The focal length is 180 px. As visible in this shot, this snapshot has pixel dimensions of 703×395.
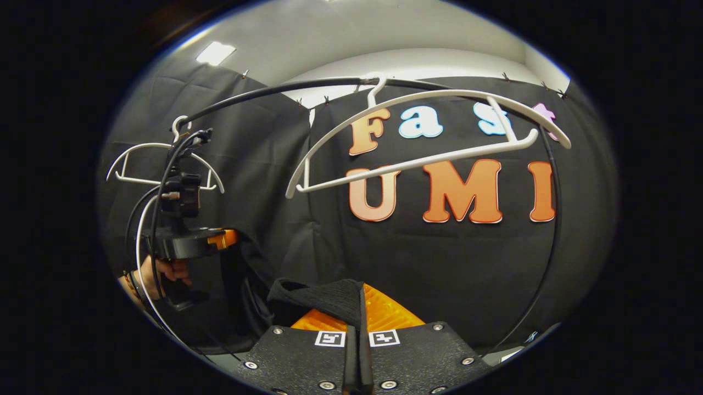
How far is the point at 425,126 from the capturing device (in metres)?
0.792

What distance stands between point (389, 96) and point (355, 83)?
88.7cm

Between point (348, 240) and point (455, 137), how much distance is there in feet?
2.837

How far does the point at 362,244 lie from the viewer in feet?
3.128

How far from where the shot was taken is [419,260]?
0.764 metres

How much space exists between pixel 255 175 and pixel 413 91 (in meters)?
1.080

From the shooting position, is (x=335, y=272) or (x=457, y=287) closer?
(x=457, y=287)

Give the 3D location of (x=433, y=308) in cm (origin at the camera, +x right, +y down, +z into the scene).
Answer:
(41.4, 62.1, 68.1)

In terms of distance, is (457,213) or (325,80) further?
(457,213)

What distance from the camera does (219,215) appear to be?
68.2cm

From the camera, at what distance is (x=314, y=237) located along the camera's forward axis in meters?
1.065

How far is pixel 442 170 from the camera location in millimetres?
738

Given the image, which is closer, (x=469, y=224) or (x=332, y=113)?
(x=469, y=224)

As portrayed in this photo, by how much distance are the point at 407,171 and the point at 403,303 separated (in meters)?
0.797

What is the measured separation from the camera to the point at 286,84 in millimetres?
234

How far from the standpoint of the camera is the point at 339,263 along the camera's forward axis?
1028 mm

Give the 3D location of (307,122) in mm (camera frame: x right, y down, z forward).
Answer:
(-344, -687, 1183)
